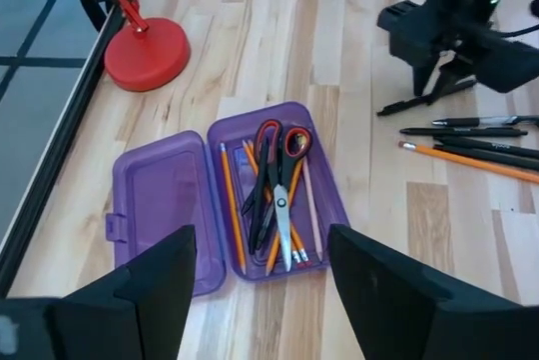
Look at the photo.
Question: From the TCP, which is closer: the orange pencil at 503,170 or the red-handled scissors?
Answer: red-handled scissors

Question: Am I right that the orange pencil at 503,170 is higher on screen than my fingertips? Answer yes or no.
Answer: yes

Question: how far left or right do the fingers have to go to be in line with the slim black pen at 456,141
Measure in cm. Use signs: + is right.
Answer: 26.6

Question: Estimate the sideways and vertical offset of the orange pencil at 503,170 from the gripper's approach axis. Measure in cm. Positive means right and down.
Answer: 30.7, 6.0

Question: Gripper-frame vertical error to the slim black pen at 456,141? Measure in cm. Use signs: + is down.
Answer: 3.3

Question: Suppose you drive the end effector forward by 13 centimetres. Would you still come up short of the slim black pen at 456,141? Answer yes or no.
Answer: yes

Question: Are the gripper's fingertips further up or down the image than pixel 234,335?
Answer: up

